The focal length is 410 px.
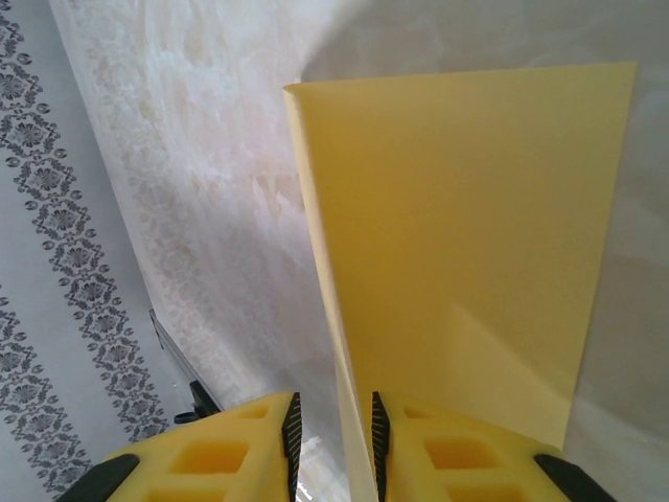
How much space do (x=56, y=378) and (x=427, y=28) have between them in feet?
2.436

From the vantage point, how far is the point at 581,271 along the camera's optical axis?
80mm

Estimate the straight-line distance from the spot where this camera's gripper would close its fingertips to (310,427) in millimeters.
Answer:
161

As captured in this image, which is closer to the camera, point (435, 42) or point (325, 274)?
point (435, 42)

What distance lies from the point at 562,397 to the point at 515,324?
20 mm

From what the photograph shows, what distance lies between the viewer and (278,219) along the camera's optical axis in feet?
0.595

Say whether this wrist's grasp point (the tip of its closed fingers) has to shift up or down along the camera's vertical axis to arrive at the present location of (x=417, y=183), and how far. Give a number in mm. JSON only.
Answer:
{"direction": "up", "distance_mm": 54}

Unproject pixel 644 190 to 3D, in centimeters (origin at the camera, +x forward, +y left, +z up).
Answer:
(6.8, -5.2, 1.1)

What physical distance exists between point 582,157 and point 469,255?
33 mm

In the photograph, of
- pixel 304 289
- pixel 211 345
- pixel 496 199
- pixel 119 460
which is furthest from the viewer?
pixel 211 345

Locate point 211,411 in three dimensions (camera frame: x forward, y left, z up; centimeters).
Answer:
(47.8, 14.4, -18.2)

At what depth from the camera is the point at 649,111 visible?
0.209ft

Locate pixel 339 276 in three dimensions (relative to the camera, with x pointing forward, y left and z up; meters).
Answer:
(0.151, -0.002, -0.008)

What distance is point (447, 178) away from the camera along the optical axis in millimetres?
96

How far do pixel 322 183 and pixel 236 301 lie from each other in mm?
159

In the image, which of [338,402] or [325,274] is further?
[338,402]

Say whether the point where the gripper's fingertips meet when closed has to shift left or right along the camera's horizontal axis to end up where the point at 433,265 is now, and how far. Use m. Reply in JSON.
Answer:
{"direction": "right", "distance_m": 0.026}

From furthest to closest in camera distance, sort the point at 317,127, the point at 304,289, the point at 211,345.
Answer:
the point at 211,345
the point at 304,289
the point at 317,127

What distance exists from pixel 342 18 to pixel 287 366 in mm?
181

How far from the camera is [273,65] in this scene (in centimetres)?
14.4

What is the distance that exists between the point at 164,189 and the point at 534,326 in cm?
30.6

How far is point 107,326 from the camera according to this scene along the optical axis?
0.654m

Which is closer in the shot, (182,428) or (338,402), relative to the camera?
(182,428)

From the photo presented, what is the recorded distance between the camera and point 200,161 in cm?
23.8

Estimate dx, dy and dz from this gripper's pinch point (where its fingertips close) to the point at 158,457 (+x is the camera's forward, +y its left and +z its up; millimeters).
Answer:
(-30, 28, 4)

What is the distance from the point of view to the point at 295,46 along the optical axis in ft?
0.425

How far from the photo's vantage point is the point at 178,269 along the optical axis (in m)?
0.386
